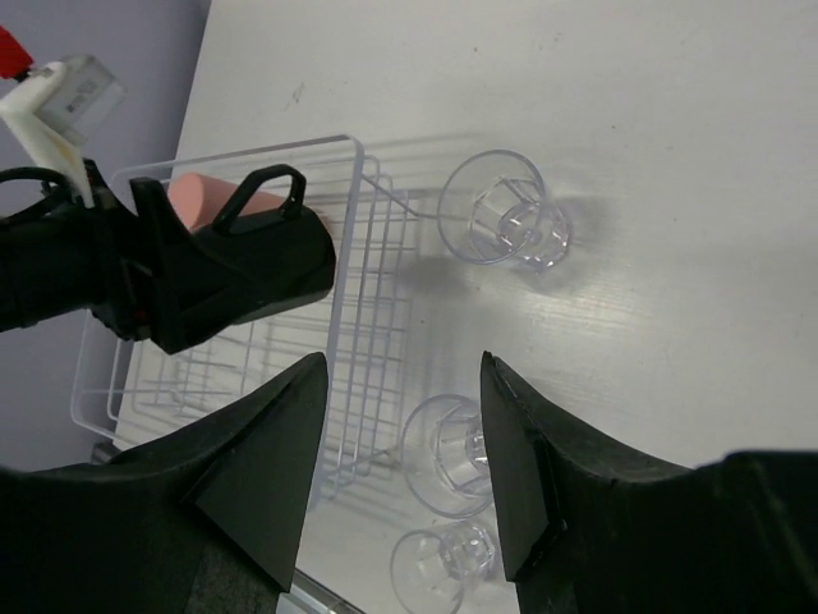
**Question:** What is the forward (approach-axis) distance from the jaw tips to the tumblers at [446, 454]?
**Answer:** 10.4 centimetres

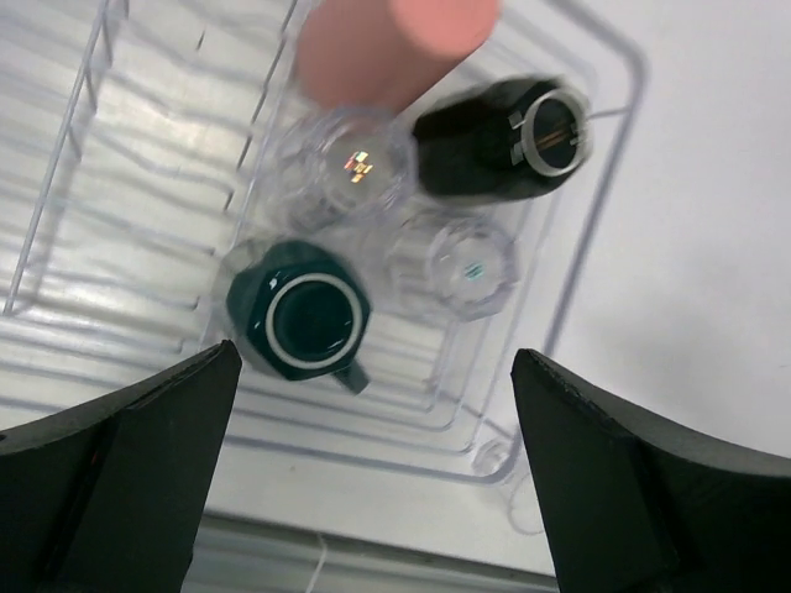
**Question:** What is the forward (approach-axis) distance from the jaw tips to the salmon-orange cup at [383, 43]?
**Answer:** 15.9 centimetres

